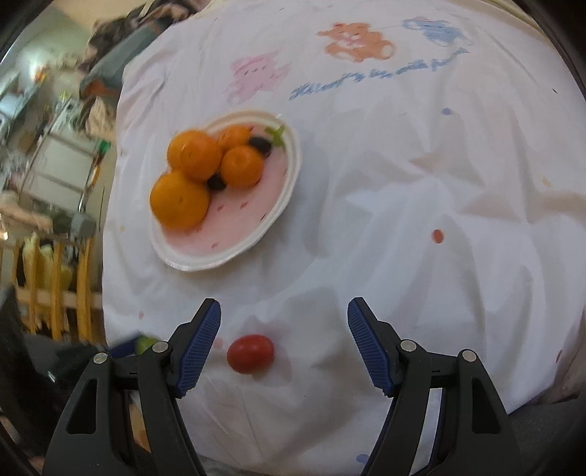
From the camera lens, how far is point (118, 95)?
35.8cm

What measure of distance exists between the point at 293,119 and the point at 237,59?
0.242 metres

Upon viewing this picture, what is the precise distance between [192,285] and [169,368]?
0.159m

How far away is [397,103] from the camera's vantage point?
0.179 m

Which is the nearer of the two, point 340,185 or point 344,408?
point 344,408

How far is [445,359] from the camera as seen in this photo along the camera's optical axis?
64 mm

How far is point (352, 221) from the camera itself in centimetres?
16.8

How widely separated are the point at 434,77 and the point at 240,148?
0.244 meters

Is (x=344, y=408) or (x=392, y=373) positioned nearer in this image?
(x=392, y=373)

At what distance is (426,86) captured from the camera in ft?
0.549

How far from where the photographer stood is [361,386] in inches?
5.01

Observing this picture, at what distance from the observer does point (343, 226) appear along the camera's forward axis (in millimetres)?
169

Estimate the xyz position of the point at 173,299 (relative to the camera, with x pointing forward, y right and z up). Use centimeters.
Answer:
(22.0, -12.1, -6.1)

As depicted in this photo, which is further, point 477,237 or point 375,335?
point 477,237

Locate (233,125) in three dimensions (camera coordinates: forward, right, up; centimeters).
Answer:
(24.6, -6.2, 14.6)

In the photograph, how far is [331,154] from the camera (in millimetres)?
190

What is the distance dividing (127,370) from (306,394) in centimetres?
12.1

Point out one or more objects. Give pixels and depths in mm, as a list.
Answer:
- plate (282, 205): 174 mm
- white printed cloth (403, 205): 158 mm
